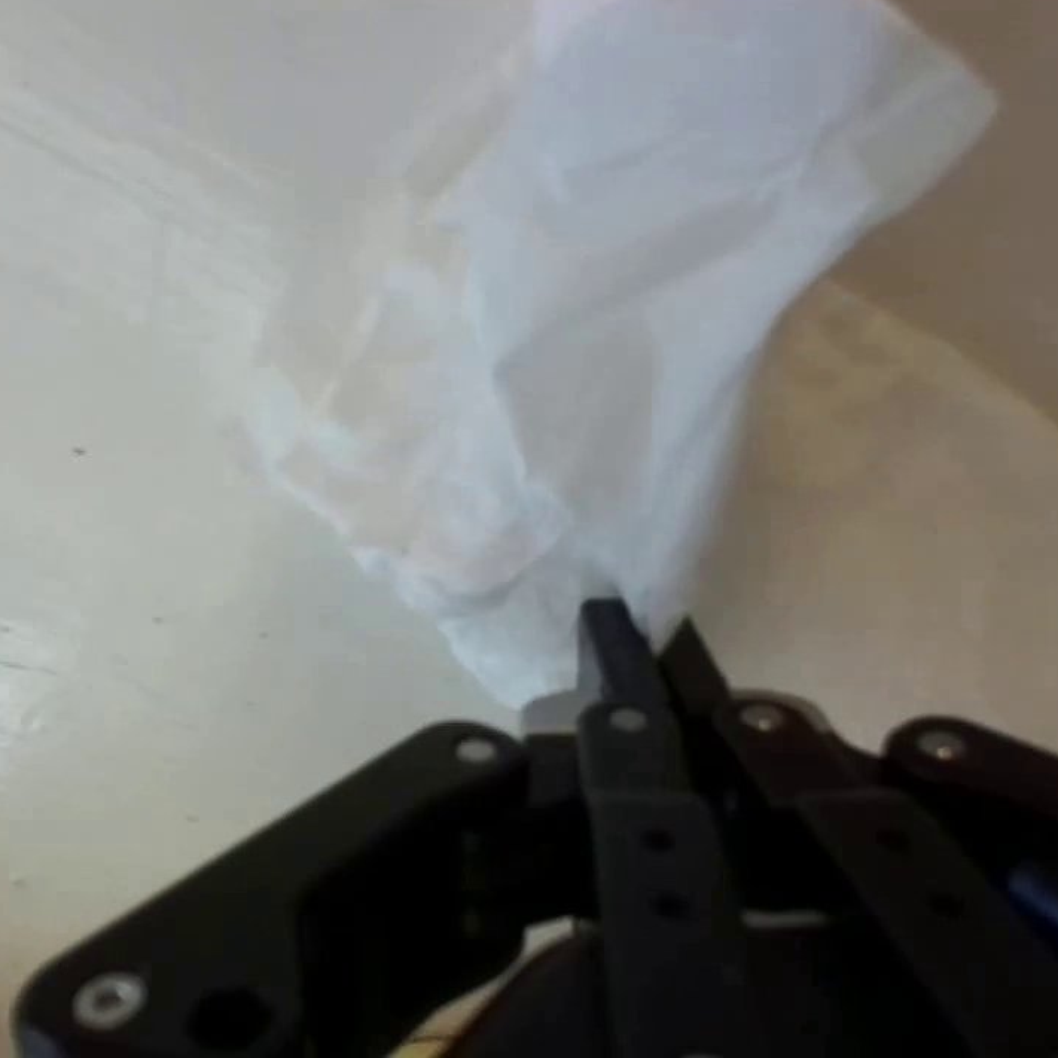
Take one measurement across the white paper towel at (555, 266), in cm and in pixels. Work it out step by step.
Physical span ≈ 6.0 cm
Opposite edges: (397, 168), (746, 384)
Span in the image = √((746 - 397)² + (384 - 168)²) = 410 px
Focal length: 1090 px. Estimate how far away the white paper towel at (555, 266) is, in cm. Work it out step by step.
Depth = focal length · physical span / span in the image = 1090 · 6.0 / 410 = 16.0 cm
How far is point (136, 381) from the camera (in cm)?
17.7
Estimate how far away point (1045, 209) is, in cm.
17.0
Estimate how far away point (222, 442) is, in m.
0.183
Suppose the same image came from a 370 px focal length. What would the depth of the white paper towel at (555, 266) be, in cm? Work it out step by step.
Depth = focal length · physical span / span in the image = 370 · 6.0 / 410 = 5.4 cm
